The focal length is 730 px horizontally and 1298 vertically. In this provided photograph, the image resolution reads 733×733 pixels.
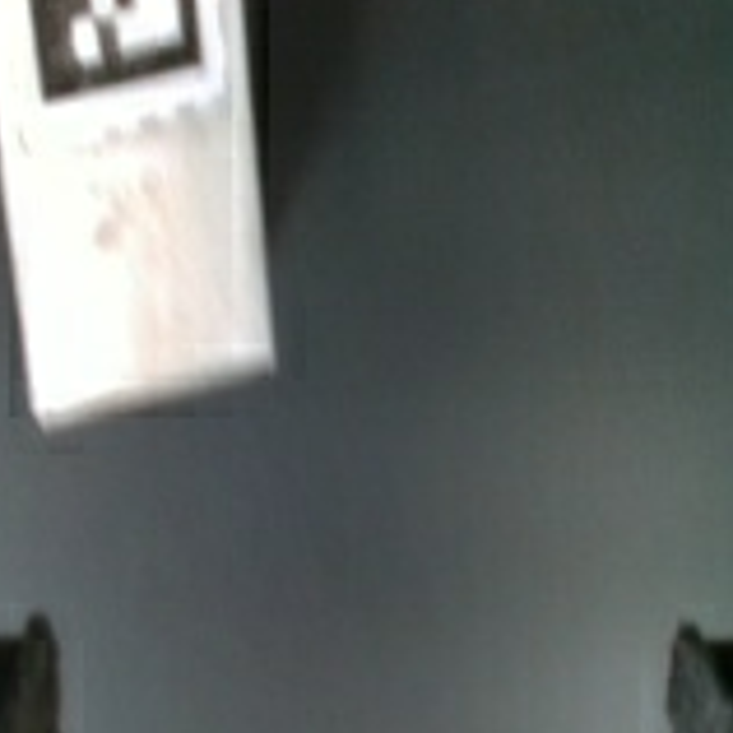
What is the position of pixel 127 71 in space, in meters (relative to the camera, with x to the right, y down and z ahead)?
(-0.029, -0.020, 0.085)

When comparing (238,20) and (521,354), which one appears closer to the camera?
(238,20)

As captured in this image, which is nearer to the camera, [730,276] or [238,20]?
[238,20]

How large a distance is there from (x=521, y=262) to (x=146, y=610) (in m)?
0.075

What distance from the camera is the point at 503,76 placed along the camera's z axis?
0.414 feet

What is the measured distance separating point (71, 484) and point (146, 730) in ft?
0.096

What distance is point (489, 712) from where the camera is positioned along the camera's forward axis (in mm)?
144

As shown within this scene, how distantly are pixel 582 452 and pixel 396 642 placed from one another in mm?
40

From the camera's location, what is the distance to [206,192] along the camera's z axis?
0.088 meters

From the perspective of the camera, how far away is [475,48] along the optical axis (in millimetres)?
125

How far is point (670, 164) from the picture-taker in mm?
134

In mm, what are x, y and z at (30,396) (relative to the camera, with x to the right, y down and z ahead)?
(-56, 3, 119)

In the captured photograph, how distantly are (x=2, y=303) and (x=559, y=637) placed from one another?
0.106 meters

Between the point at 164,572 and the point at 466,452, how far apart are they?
0.182ft

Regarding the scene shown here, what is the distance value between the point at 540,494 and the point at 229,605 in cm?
5.8

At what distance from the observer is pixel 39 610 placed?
12.5 cm

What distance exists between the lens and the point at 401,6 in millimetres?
121

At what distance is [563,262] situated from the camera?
133 millimetres

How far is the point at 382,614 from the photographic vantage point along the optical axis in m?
0.137

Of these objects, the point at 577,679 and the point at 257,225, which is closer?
the point at 257,225

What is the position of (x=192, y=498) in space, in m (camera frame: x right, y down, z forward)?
(-0.031, 0.013, 0.128)
